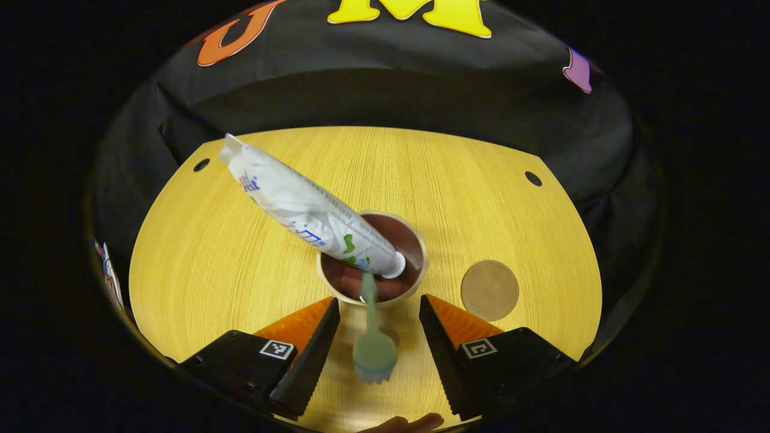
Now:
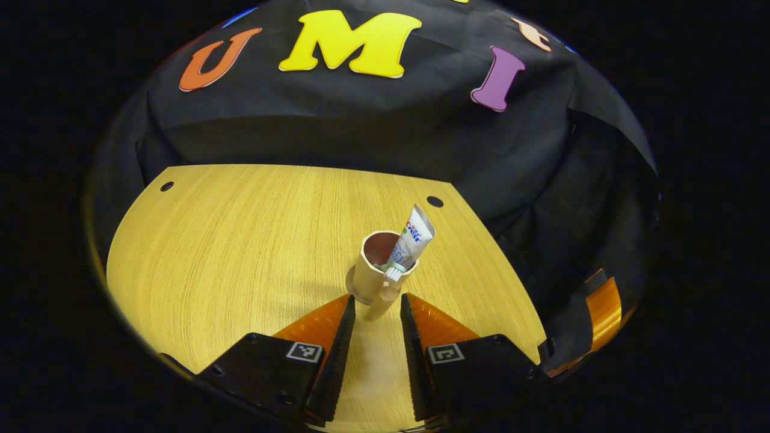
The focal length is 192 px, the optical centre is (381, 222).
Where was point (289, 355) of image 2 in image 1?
on the gripper
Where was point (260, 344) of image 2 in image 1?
on the gripper
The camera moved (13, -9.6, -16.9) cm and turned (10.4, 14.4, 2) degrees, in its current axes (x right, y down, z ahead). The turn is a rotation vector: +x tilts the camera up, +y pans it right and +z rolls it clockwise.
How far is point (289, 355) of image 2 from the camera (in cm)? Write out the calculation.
Same point in image 1: it moves with the camera, so can't triangulate
Depth by eye ≈ 5.4 cm
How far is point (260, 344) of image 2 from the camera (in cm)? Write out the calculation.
Same point in image 1: it moves with the camera, so can't triangulate
Depth by eye ≈ 5.6 cm
